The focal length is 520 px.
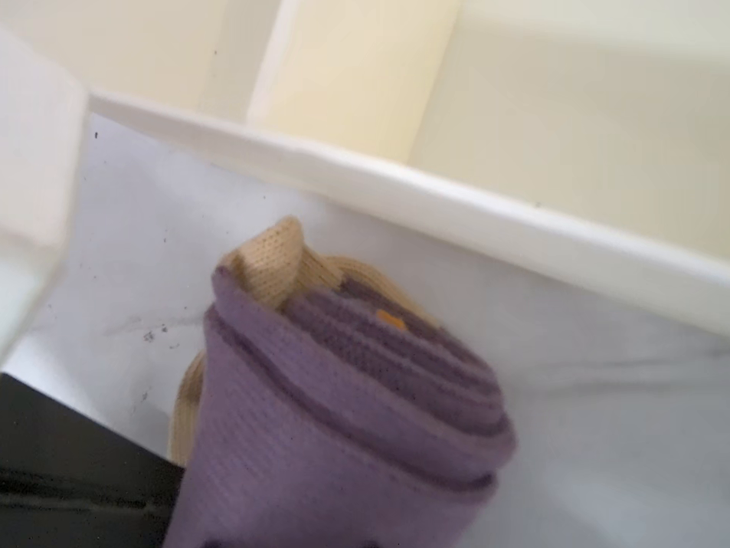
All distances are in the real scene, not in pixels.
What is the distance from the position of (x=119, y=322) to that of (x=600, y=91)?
0.148 meters

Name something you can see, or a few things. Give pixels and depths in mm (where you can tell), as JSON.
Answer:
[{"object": "socks", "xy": [332, 419], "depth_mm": 84}, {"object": "cream tray", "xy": [602, 237]}]

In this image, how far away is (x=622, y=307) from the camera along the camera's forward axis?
0.378ft

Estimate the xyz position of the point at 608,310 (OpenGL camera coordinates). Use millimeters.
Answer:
(49, -7, -116)

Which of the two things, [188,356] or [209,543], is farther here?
[188,356]

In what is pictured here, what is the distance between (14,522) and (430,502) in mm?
72

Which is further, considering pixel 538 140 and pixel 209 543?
pixel 538 140

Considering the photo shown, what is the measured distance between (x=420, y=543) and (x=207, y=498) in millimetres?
38

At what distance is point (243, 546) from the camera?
8.4 cm

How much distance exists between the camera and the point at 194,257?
0.505 feet

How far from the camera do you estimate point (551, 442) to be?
0.386 ft

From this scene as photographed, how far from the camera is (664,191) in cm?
11.4

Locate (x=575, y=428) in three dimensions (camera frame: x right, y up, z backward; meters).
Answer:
(0.043, -0.031, -0.116)

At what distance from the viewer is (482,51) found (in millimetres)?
128

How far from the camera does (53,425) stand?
94 millimetres

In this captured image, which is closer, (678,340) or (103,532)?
(103,532)

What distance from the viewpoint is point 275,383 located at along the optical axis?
0.279ft

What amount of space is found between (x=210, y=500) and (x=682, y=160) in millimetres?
109
